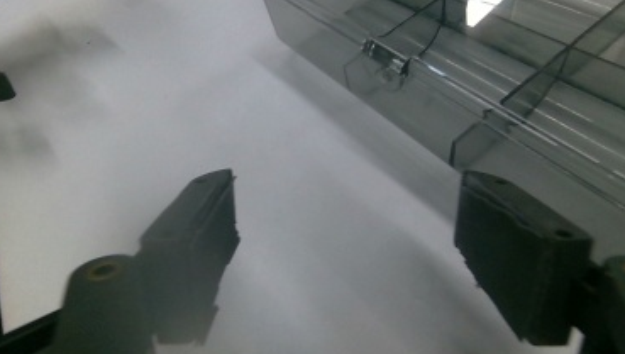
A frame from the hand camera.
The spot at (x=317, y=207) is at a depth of 151 mm.
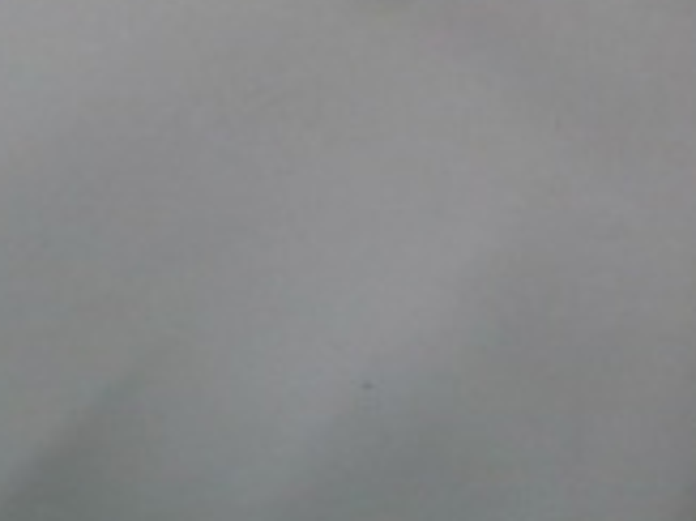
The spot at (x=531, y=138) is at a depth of 160 mm.
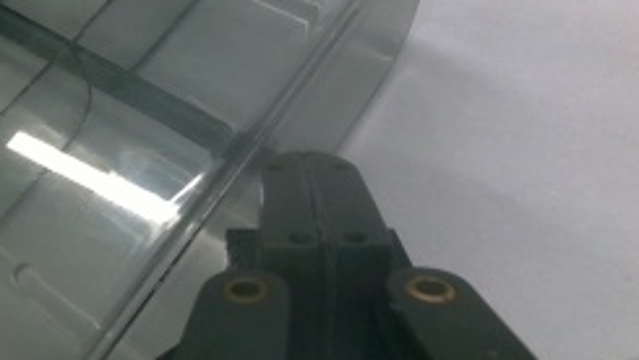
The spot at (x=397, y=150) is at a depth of 143 mm.
